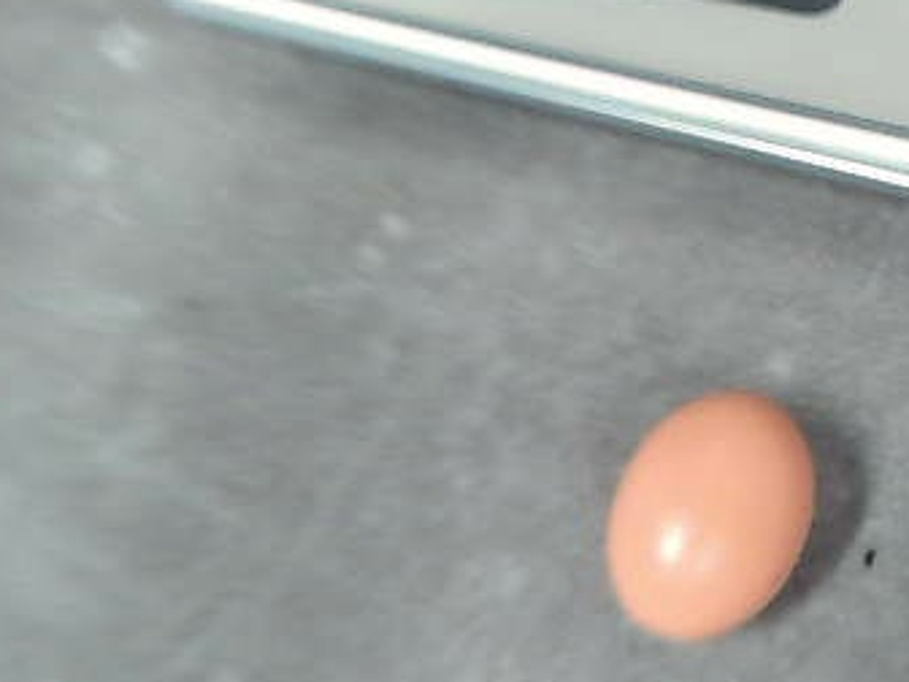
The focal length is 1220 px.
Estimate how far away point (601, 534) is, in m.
0.311
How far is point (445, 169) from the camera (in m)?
0.370
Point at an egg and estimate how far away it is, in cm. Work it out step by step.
Location: (715, 518)
Edges: (663, 637), (759, 396)
Apparent size = √((759 - 663)² + (637 - 396)²) = 259 px
Physical size ≈ 5.9 cm
Depth = focal length · physical size / apparent size = 1220 · 5.9 / 259 = 27.8 cm
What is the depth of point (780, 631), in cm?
28.7
